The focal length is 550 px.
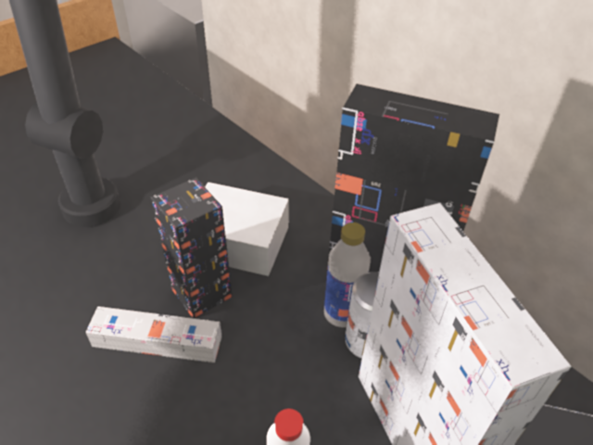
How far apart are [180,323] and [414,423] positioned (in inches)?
13.59

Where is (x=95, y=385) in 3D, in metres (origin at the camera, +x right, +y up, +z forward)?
(-0.271, -0.219, 0.745)

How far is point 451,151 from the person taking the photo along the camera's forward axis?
65.7 centimetres

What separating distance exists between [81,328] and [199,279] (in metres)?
0.197

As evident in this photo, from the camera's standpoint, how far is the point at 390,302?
23.24 inches

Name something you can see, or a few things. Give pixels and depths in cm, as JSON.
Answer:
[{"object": "bottle", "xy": [345, 273], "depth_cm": 72.9}, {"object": "box", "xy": [194, 245], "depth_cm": 72.3}]

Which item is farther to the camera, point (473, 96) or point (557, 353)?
point (473, 96)

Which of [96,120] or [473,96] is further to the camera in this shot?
[473,96]

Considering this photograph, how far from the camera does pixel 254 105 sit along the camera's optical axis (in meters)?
1.625

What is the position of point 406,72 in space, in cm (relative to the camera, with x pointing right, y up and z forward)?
(22.4, 30.6, 112.8)

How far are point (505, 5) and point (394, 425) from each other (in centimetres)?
68.2

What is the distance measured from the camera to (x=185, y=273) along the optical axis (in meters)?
0.747

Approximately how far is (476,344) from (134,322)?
1.631 ft

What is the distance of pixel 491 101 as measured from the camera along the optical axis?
1.008 m

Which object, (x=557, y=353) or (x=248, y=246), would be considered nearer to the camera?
(x=557, y=353)

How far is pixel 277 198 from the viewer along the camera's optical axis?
91.0cm

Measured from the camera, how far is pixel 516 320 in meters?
0.454

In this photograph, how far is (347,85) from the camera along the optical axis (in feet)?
4.196
